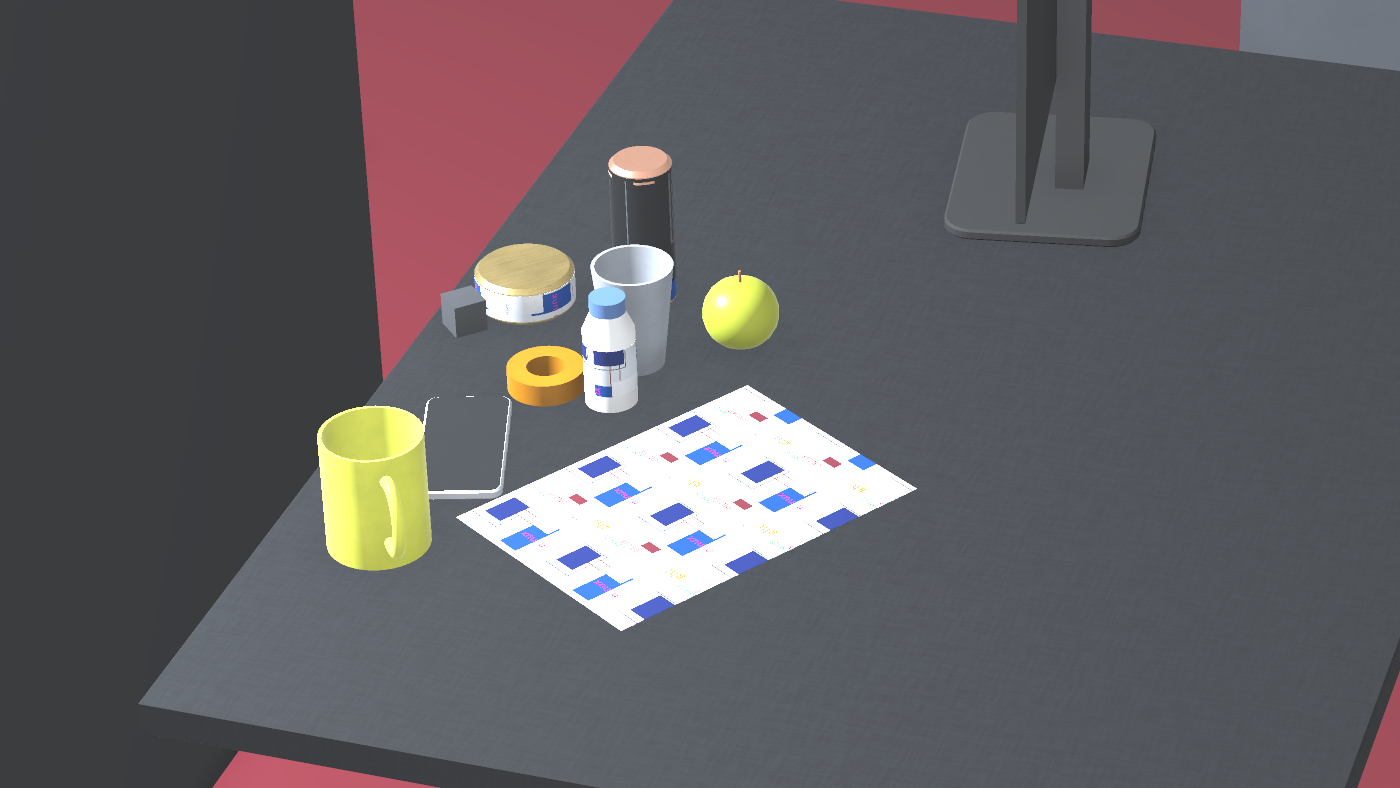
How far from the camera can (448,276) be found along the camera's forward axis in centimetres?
528.8

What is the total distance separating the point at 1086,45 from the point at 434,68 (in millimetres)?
1981

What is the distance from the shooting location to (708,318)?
3.73m

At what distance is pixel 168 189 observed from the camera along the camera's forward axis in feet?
13.57

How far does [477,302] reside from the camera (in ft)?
12.38

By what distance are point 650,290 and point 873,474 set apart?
0.25 m

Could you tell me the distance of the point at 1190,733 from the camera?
10.734ft

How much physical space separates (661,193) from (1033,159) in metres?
0.31

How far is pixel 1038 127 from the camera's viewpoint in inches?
148.24

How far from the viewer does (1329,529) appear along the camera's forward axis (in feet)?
11.46

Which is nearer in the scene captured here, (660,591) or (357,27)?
(660,591)

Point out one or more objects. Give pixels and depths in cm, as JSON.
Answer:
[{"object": "cube", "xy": [464, 311], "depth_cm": 377.2}]

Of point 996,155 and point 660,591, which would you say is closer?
point 660,591

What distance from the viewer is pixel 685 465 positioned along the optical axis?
360.1 centimetres

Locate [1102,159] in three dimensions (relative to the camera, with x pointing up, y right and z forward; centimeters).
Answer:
(20.7, 35.6, 399.1)

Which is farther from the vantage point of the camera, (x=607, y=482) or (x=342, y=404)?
(x=342, y=404)

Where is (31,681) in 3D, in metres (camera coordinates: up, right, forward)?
(-0.255, -0.594, 4.010)

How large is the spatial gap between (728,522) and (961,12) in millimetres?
2396
